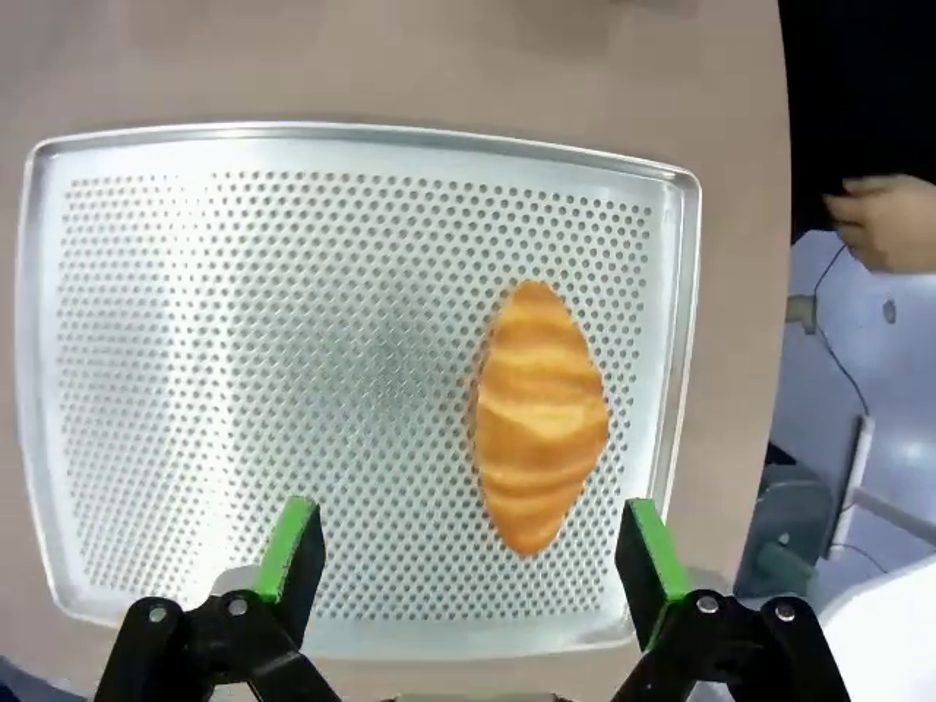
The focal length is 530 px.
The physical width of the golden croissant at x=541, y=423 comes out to 66 mm.
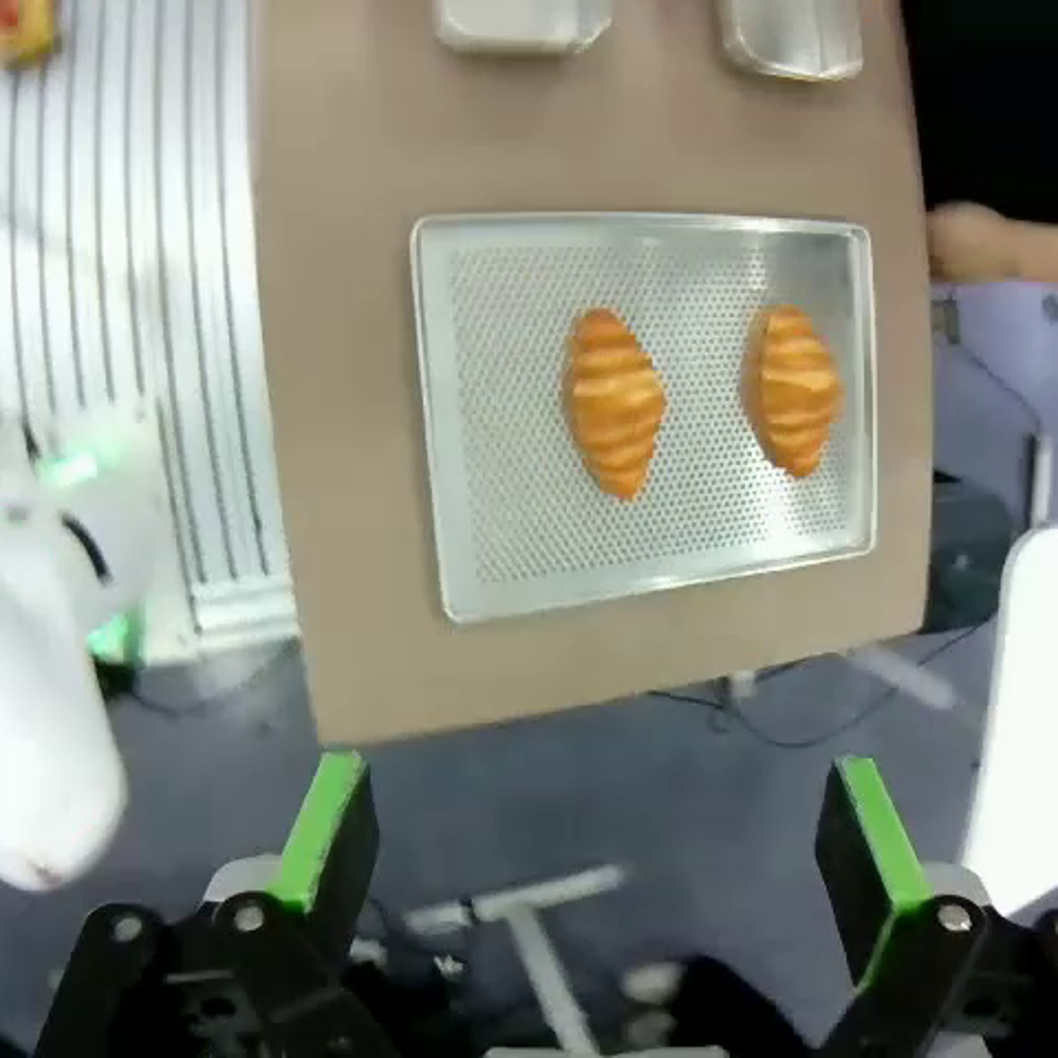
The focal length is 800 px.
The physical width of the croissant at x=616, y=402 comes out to 73 mm.
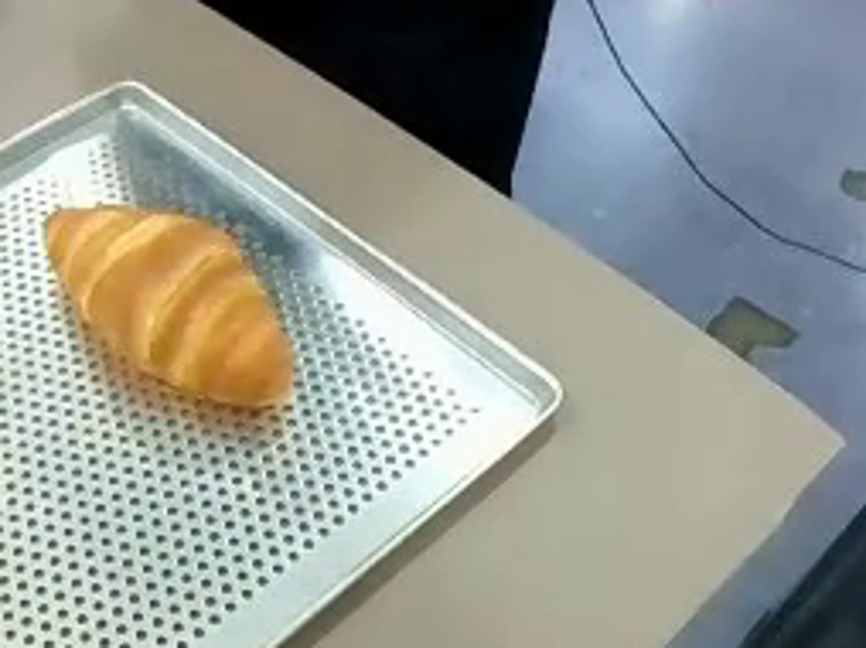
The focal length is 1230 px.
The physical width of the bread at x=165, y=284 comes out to 69 mm.
